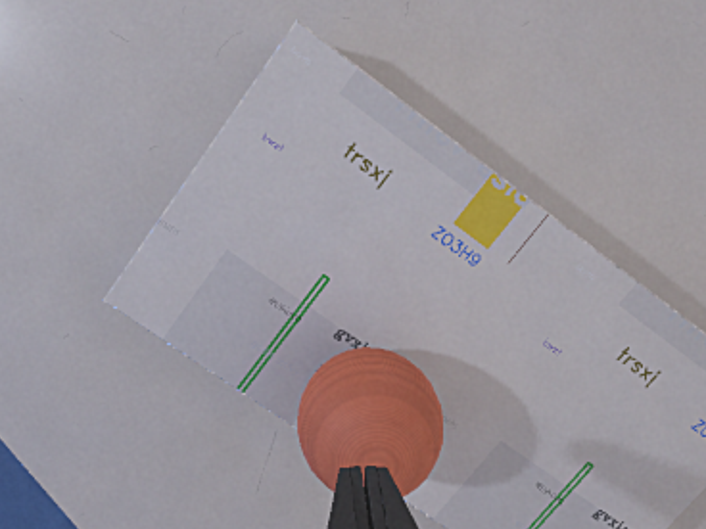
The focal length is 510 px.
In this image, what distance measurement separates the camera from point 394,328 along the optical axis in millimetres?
172

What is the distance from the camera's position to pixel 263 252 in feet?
0.534

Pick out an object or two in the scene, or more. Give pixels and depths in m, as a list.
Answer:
- box (457, 294): 0.171 m
- ball (371, 418): 0.136 m

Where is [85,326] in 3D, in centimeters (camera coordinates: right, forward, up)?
(-10.6, 19.8, -2.4)

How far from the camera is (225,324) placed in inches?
6.62

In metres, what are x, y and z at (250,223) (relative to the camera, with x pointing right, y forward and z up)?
(-0.033, 0.160, 0.013)

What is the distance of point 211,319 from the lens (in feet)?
0.549

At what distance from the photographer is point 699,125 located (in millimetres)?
194

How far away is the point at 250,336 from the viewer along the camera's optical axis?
17.0 cm

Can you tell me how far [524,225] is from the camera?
0.166m

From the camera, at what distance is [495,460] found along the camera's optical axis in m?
0.187

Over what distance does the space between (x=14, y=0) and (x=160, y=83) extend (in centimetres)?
5.8
